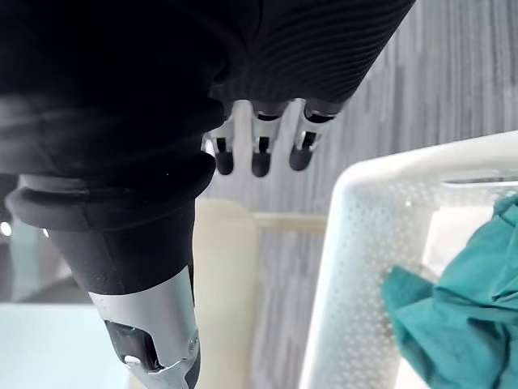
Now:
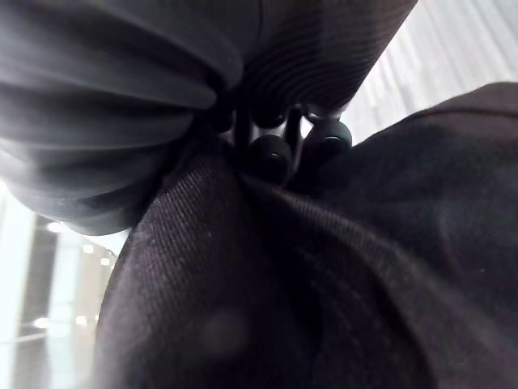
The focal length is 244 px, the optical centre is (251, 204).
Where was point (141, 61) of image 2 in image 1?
moved
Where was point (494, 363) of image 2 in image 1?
out of view
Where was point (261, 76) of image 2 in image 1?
moved
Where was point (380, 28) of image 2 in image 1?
on the gripper
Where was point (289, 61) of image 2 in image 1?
on the gripper
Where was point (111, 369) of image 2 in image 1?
out of view
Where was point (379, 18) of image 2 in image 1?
on the gripper
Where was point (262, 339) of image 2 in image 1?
out of view
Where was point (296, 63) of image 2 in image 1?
on the gripper
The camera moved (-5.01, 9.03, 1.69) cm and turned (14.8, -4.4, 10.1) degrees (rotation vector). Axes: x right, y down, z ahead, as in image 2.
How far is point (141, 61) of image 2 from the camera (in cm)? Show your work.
Match in image 1: it moved, so can't triangulate
Depth by eye ≈ 4.5 cm
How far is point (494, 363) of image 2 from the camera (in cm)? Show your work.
Match in image 1: out of view, so can't triangulate
Depth by eye ≈ 4.8 cm
